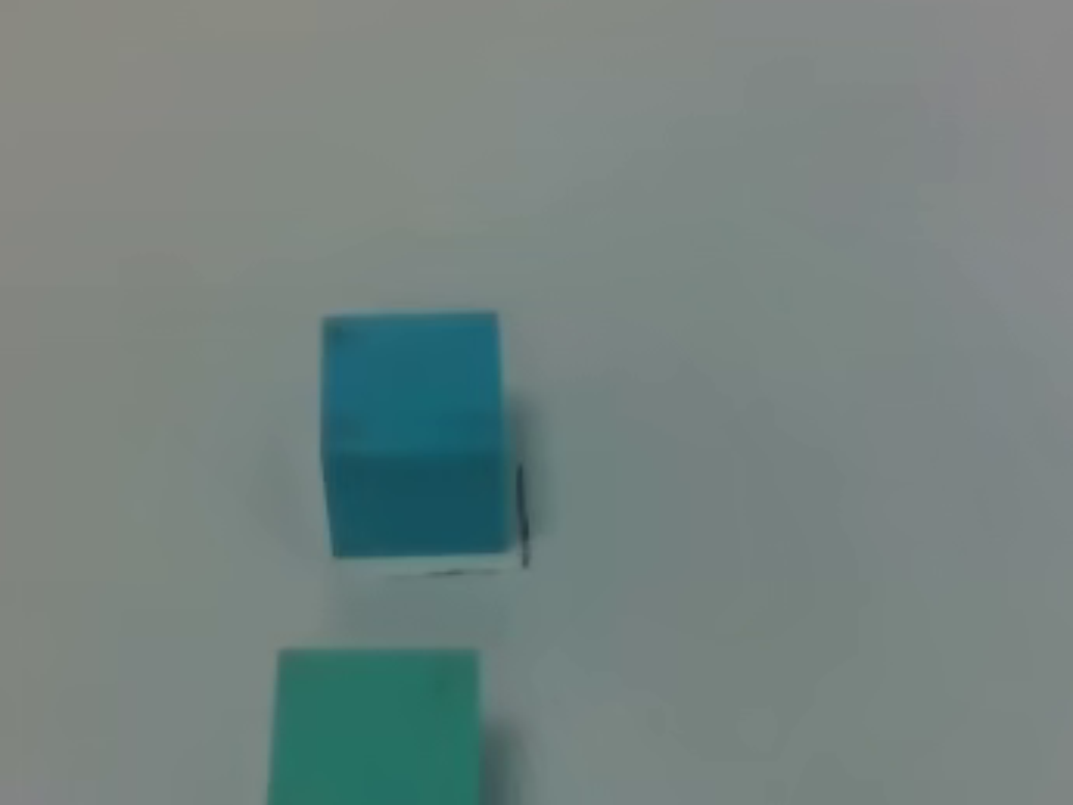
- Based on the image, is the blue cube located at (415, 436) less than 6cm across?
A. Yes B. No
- A
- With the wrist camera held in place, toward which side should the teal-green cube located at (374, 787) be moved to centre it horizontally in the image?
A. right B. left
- A
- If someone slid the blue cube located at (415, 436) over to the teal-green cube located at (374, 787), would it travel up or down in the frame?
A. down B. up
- A
